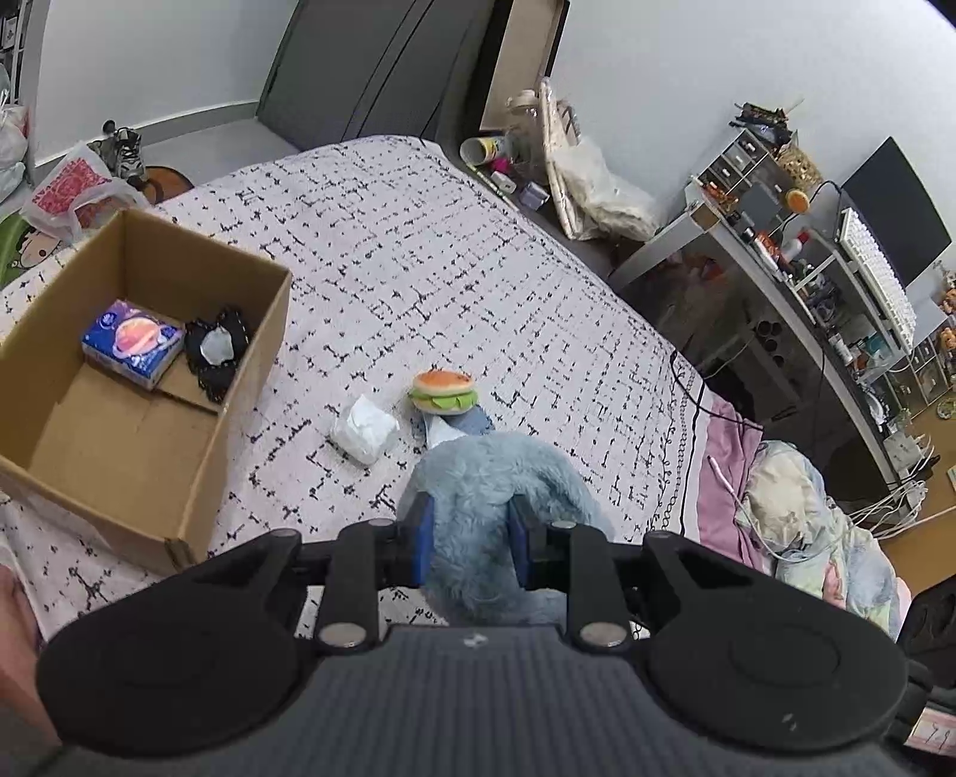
For the blue tissue packet to get to the fluffy blue plush toy, it must be dragged across the image to the right.
Pushing the fluffy blue plush toy to the white tissue pack moves it, in depth from the camera, farther
If the robot picked up the white tissue pack, it would carry it to the blue tissue packet by moving it to the left in the frame.
The blue tissue packet is the target; the vertical direction the fluffy blue plush toy needs to travel in the image is up.
In terms of distance from the viewer, the burger plush is, compared with the fluffy blue plush toy, farther.
